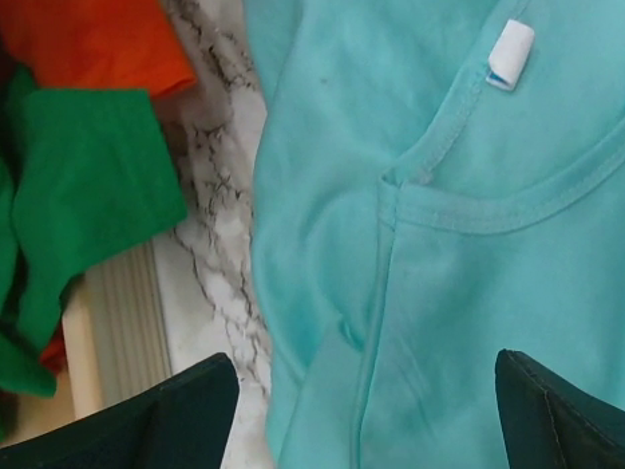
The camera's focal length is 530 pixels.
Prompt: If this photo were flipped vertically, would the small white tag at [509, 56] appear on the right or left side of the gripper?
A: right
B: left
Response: A

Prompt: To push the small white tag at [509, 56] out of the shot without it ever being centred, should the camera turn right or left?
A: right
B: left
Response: B

